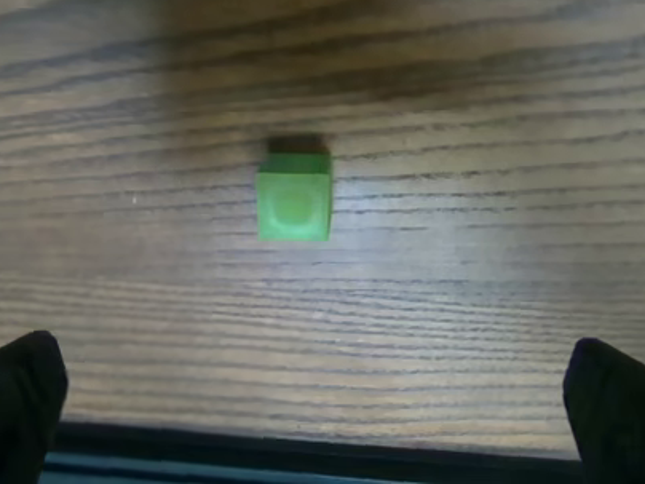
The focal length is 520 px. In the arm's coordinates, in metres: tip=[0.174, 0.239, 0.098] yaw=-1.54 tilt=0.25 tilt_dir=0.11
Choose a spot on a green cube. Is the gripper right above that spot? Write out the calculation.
Green cube: pixel (294, 174)
Going straight down, the gripper lands at: (343, 174)
Gap right in the image ≈ -0.016 m
Gap up in the image ≈ 0.007 m
Image right, in the arm's axes = (cos(yaw), sin(yaw)) = (cos(-1.54), sin(-1.54)) = (0.031, -1.000)
Image up, in the arm's axes = (-sin(yaw), cos(yaw)) = (1.000, 0.031)
Move = gap right * image right + gap up * image up = -0.016 * (0.031, -1.000) + 0.007 * (1.000, 0.031) = (0.007, 0.016) m
New position = tip + move = (0.174, 0.239) + (0.007, 0.016) = (0.181, 0.255) m
Distance to move = sqrt(0.007^2 + 0.016^2) = 0.017 m
Lined up (within 0.02 m)? 0.017 < 0.02, so yes
